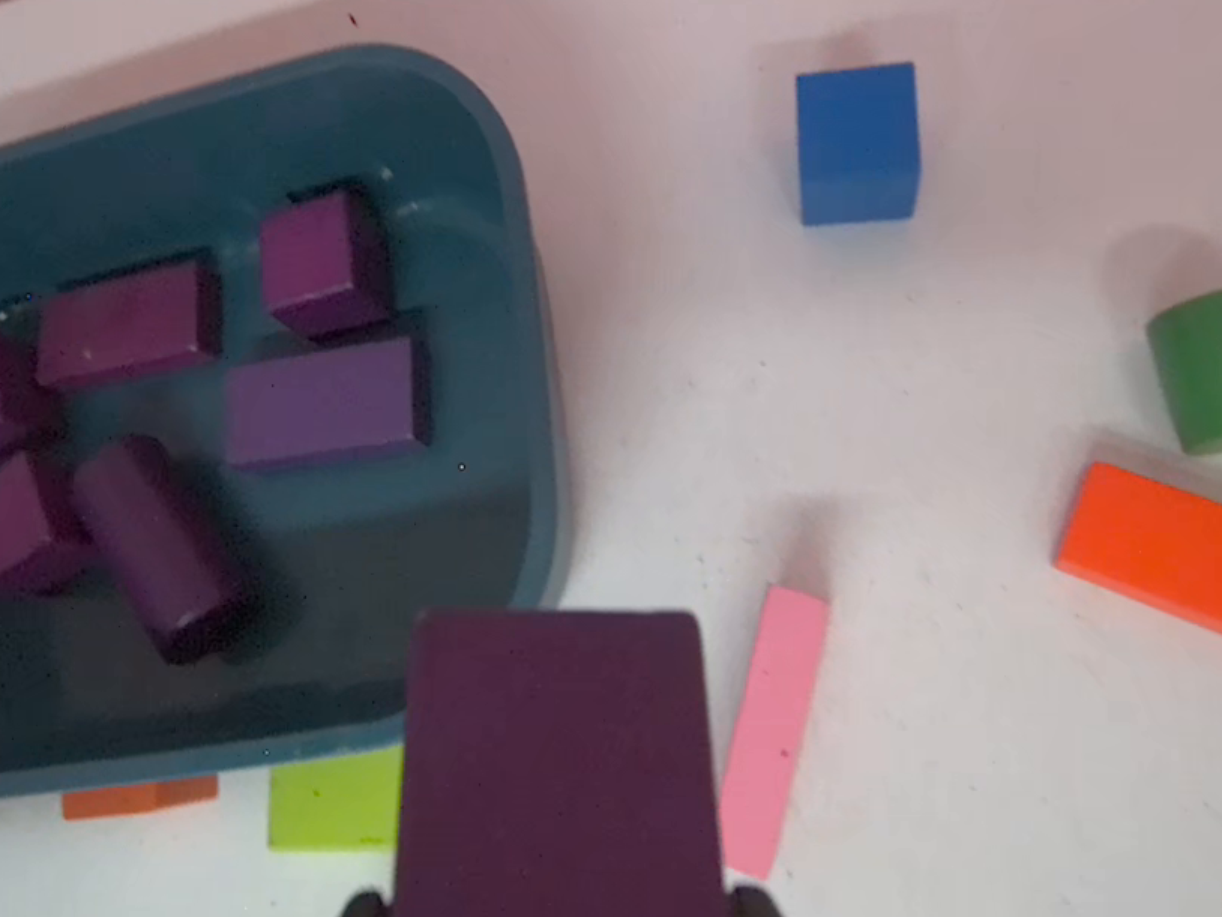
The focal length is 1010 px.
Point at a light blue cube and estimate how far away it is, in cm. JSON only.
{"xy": [857, 110], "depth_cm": 26.3}
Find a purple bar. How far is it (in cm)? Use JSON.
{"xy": [557, 868], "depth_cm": 8.9}
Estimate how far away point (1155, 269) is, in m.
0.26
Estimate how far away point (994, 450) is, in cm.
26.3
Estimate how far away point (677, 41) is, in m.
0.32
